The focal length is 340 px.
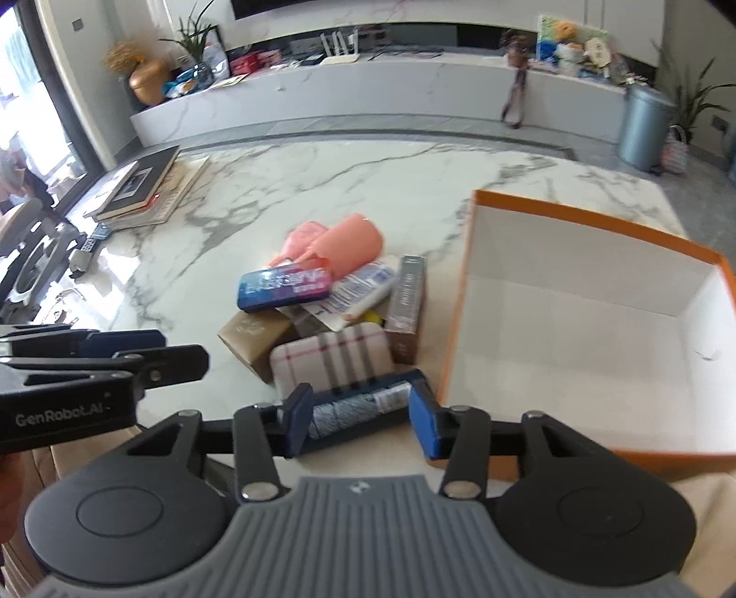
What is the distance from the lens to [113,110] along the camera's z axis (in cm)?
180.4

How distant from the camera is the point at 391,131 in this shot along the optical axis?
1.51 metres

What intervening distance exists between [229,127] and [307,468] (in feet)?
7.36

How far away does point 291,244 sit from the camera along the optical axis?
15.51 inches

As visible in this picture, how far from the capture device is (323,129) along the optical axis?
5.306ft

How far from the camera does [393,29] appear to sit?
1443 millimetres

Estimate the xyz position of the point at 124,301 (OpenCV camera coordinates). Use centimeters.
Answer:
(-37.2, -1.4, 44.5)

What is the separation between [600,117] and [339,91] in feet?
4.59

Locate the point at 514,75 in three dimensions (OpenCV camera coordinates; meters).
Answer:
(0.735, -1.139, 1.264)

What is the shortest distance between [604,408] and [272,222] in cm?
48.9

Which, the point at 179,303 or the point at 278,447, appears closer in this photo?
the point at 278,447

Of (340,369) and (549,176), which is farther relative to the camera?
(549,176)

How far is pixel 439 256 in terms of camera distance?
0.41 metres

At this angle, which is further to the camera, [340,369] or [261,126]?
[261,126]

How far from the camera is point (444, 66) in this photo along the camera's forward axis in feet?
4.39

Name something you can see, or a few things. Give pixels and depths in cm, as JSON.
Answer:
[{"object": "dark blue bottle", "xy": [359, 407], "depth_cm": 27.5}, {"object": "orange box", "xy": [453, 331], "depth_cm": 20.8}]

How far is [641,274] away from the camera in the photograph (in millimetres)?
305

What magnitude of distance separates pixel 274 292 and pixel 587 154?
1658 mm
